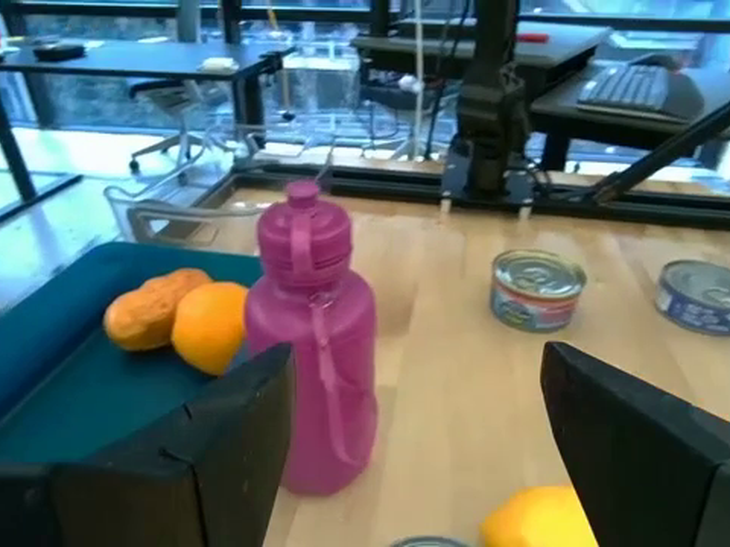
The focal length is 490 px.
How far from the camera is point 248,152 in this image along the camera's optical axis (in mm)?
805

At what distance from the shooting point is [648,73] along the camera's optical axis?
42.71 inches

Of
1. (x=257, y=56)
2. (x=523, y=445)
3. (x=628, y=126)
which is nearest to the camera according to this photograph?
(x=523, y=445)

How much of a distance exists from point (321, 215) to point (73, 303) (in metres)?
0.304

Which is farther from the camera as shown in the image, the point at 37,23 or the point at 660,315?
the point at 37,23

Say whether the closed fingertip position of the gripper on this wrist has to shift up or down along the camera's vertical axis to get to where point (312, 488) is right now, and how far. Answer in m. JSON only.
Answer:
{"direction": "down", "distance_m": 0.114}

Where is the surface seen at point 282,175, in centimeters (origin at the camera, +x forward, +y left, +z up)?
(73.5, 12.3, 14.6)

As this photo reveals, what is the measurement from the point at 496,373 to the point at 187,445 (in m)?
0.376

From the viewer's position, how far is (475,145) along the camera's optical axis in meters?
0.663

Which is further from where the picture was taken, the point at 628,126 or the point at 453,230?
the point at 628,126

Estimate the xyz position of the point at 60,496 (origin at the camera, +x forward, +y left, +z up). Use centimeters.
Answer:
(3.8, 2.4, -1.7)

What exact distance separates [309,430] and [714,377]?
0.351 m

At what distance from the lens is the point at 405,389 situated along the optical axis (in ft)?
1.288

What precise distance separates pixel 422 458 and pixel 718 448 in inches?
11.63

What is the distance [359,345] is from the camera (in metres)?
0.264

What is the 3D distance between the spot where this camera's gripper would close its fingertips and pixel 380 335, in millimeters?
344

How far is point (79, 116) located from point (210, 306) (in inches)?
157.77

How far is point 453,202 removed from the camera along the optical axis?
681 mm

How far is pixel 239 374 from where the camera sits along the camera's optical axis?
88mm

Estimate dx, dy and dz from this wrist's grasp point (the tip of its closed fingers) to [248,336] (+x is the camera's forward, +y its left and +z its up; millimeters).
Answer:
(154, 73, -14)

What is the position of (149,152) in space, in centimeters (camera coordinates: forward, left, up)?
(337.2, 147.3, 82.7)

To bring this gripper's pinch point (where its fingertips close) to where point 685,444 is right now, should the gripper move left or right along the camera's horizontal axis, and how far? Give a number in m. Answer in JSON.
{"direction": "right", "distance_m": 0.031}

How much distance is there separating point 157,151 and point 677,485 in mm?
3765

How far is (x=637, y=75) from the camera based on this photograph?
1.067 m

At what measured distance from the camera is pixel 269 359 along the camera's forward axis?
0.314 ft

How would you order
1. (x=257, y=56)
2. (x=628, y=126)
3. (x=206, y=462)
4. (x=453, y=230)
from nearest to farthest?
(x=206, y=462)
(x=453, y=230)
(x=628, y=126)
(x=257, y=56)
